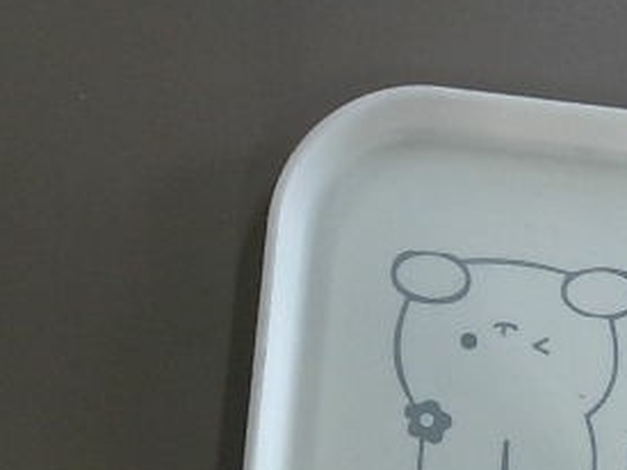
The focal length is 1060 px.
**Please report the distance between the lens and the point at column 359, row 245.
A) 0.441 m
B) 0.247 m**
B

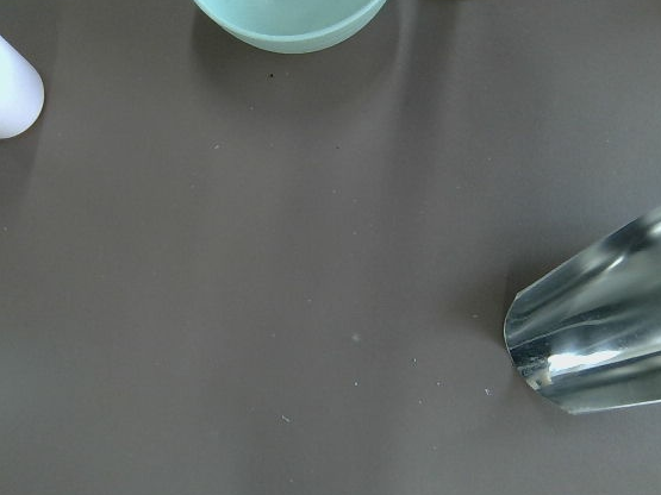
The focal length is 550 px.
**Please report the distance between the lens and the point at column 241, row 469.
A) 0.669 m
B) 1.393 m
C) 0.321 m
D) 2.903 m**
C

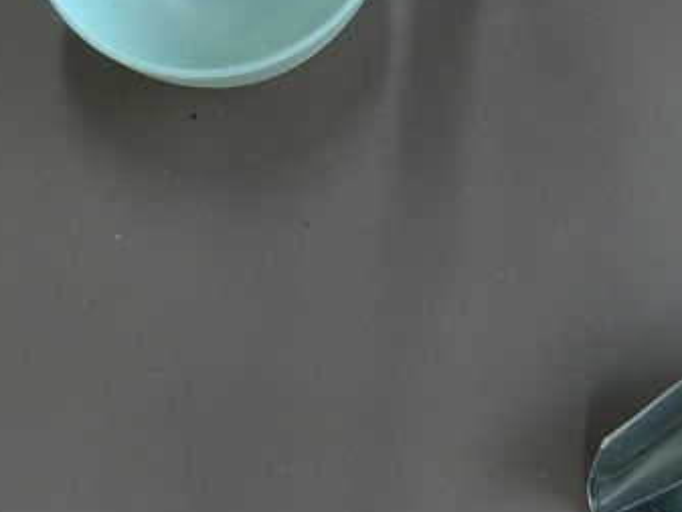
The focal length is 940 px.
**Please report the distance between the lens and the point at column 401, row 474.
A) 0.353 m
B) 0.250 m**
A

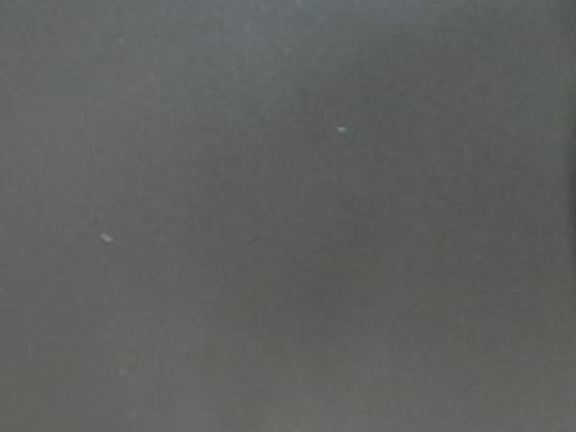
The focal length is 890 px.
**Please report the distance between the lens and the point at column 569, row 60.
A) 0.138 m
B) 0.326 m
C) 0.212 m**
C

